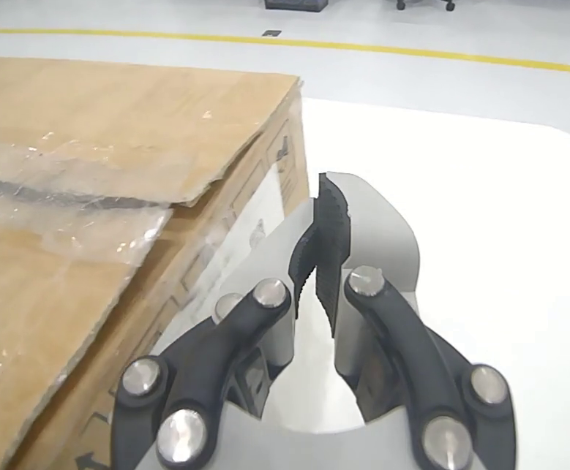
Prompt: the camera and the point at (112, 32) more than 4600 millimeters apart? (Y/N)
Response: N

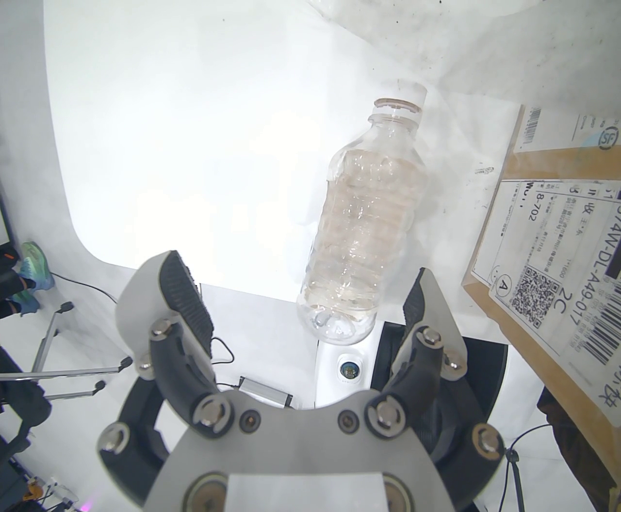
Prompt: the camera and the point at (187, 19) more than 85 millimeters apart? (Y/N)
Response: Y

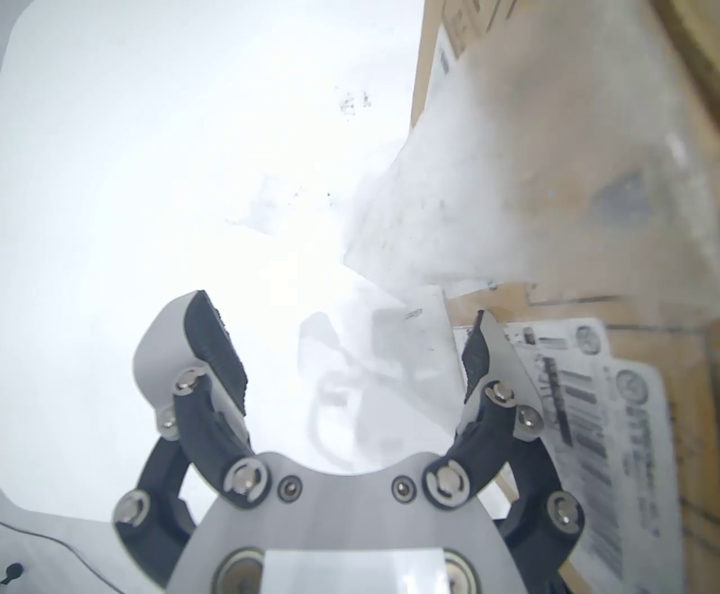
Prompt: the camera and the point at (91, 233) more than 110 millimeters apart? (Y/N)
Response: Y

